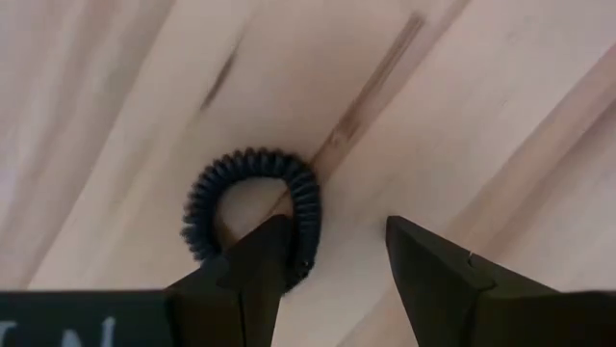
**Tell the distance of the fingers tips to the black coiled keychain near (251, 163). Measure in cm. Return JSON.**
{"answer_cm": 3.8}

